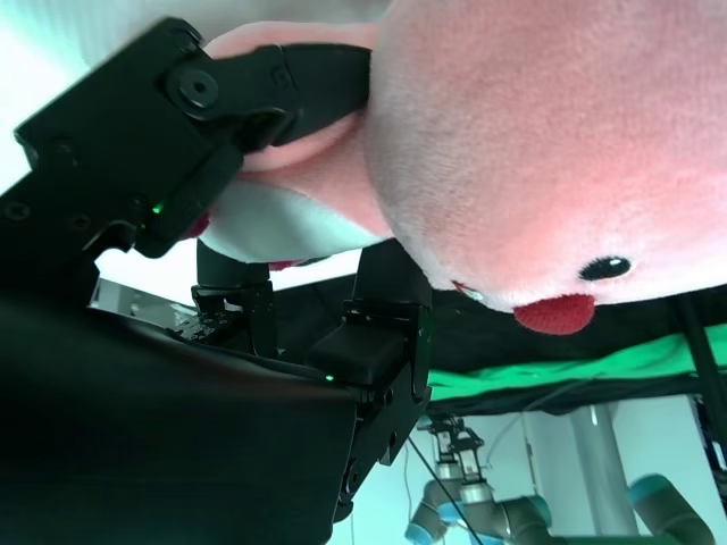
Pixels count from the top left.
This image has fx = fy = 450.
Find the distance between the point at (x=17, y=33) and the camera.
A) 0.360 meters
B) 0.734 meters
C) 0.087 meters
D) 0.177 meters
D
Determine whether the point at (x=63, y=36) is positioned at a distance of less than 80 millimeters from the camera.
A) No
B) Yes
A
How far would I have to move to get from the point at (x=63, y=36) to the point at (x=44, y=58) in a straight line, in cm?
1.6 centimeters
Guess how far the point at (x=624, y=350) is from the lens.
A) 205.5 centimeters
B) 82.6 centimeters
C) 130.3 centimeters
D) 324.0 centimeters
B
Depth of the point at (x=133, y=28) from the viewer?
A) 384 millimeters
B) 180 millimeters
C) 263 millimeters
B
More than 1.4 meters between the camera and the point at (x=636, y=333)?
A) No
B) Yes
A
